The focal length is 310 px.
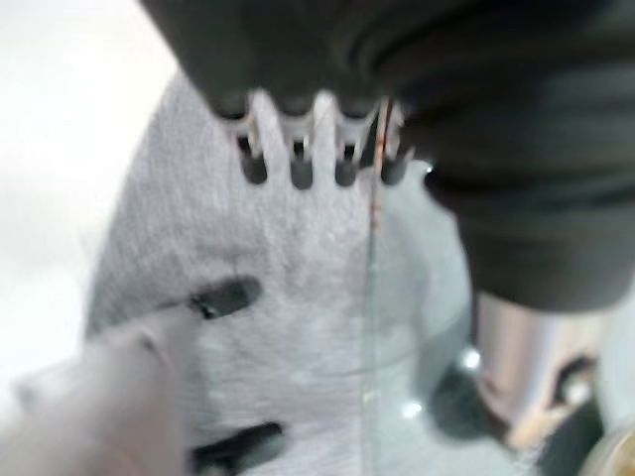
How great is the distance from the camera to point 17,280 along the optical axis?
54.6 centimetres

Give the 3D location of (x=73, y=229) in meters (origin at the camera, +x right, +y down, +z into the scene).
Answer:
(-0.462, -0.049, 0.572)

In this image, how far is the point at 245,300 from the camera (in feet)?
2.022

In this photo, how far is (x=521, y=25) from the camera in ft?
0.129

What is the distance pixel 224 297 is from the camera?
59.9 centimetres

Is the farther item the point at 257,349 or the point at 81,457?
the point at 257,349

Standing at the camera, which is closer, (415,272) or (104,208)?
(104,208)

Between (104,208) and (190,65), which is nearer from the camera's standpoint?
(190,65)

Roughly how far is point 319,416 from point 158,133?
678mm

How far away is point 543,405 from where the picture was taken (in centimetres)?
6.1

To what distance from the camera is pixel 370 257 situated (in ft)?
2.365

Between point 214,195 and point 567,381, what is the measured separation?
2.170 ft

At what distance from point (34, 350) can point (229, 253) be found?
1.243ft

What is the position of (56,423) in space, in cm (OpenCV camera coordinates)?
(-17.3, 10.8, 19.9)

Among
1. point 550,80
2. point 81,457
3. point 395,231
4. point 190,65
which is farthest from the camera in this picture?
point 395,231

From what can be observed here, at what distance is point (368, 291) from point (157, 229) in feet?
1.524

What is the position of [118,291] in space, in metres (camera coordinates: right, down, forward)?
(-0.388, 0.066, 0.586)

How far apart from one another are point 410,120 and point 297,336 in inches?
25.45

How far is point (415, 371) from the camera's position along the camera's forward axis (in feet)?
2.443

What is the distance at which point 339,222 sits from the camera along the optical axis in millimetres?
712

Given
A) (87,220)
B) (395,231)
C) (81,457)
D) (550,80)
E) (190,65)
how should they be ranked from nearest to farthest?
(550,80), (190,65), (81,457), (87,220), (395,231)

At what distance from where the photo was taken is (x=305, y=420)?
0.672m

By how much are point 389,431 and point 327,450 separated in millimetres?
149
